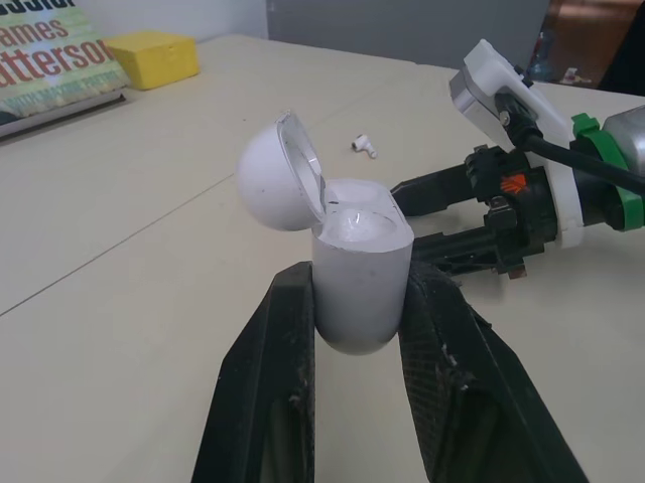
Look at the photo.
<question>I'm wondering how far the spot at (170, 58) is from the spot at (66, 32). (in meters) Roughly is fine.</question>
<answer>0.12 meters</answer>
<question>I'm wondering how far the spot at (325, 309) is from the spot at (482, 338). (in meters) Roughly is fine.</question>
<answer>0.03 meters</answer>
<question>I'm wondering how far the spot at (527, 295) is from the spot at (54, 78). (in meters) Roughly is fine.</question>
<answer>0.49 meters</answer>
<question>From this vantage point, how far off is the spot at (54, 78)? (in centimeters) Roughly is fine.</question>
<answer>42 centimeters</answer>
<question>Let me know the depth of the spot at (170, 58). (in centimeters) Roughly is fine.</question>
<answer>52 centimeters</answer>
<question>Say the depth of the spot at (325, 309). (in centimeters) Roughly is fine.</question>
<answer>8 centimeters</answer>
